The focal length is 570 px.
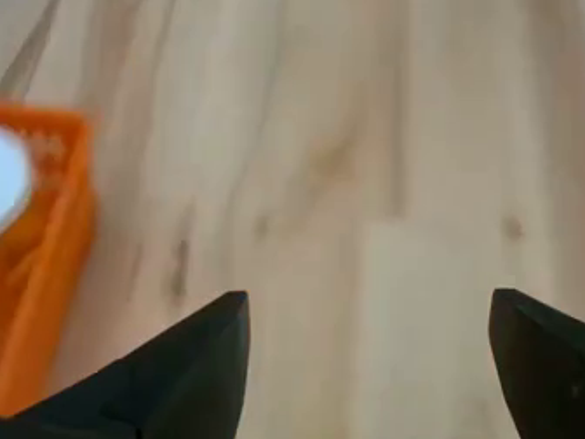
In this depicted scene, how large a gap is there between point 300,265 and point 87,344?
0.097 meters

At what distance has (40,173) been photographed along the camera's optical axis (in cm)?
21.6

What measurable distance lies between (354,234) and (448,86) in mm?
104

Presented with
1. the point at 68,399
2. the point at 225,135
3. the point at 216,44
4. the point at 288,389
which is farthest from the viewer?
the point at 216,44

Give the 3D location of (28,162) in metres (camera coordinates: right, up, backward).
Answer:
(-0.093, 0.020, -0.203)

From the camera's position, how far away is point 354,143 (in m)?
0.287

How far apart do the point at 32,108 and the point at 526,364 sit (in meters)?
0.204

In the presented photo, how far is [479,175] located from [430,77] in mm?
64

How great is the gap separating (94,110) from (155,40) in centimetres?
5.3

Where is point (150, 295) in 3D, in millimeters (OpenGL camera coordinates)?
(-62, -33, -253)

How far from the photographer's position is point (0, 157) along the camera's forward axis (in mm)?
202

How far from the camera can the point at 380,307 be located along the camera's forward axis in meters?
0.251

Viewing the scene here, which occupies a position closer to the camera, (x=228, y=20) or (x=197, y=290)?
(x=197, y=290)

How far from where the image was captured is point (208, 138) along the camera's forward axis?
28.8 centimetres

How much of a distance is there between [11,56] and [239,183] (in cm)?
14.6

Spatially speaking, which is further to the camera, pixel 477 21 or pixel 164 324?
pixel 477 21

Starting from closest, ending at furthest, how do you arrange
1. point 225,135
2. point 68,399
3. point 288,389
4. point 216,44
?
1. point 68,399
2. point 288,389
3. point 225,135
4. point 216,44

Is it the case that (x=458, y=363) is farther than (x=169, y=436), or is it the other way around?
(x=458, y=363)

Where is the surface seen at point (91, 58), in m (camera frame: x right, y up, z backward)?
(-0.108, 0.087, -0.309)

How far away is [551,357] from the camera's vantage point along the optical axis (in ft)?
0.262

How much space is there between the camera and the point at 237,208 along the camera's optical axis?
0.889 ft

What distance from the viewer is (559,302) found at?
0.252 m

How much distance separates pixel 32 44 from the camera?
312mm
